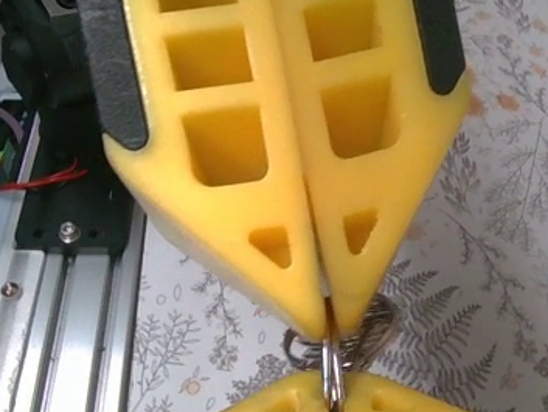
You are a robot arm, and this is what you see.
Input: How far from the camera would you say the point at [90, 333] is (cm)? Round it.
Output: Roughly 39 centimeters.
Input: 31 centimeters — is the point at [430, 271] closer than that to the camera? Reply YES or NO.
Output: NO.
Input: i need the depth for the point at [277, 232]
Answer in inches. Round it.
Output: Roughly 3 inches.
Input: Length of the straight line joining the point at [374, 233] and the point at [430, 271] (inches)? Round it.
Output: Roughly 15 inches.
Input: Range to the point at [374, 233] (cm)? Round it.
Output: Roughly 8 centimeters.
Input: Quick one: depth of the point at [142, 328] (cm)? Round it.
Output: Roughly 39 centimeters.
